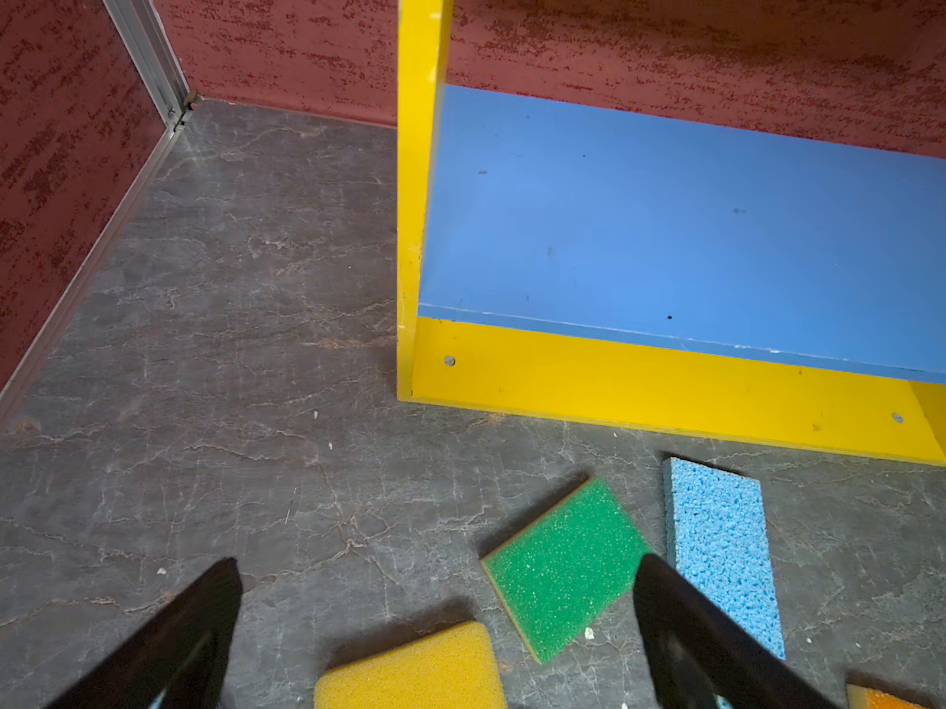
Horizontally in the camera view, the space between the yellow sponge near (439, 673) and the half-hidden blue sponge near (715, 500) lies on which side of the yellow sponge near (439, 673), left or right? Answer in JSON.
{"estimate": "right"}

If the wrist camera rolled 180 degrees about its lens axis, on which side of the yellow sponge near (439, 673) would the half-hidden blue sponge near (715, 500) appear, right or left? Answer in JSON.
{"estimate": "left"}

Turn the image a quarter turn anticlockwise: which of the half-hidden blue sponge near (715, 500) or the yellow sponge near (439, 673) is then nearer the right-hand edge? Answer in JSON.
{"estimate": "the yellow sponge"}

